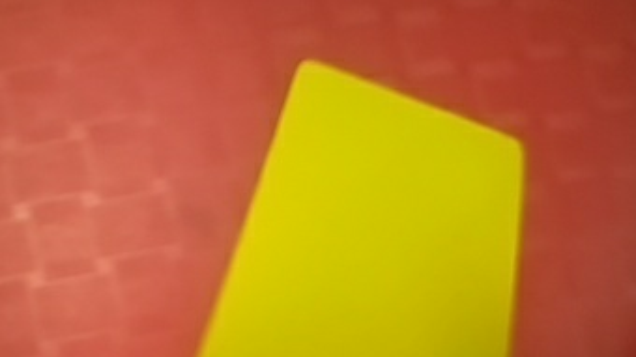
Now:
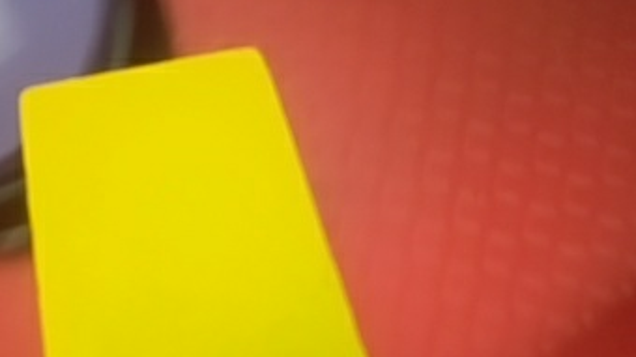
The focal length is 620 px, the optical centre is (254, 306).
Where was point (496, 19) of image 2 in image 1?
out of view
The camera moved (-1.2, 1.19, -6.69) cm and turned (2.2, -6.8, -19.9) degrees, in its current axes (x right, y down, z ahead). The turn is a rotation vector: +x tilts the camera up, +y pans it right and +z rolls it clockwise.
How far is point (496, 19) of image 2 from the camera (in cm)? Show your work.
Same point in image 1: out of view, so can't triangulate
Depth ≈ 14.3 cm
